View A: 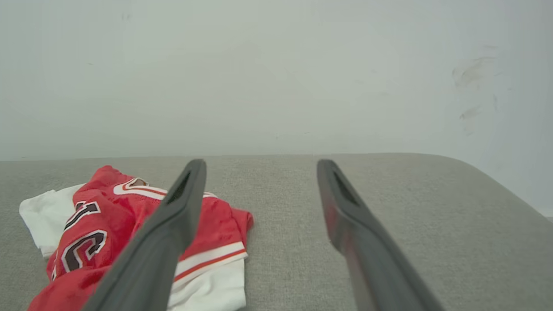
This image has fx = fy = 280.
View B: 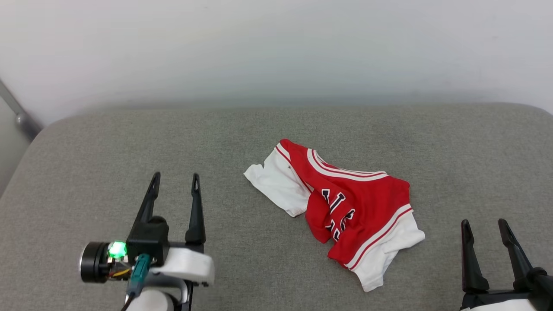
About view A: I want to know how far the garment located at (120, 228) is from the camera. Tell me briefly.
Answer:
The depth is 0.232 m.
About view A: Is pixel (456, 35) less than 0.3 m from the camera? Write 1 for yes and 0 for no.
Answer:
0
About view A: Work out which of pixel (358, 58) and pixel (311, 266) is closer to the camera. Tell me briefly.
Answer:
Should be pixel (311, 266).
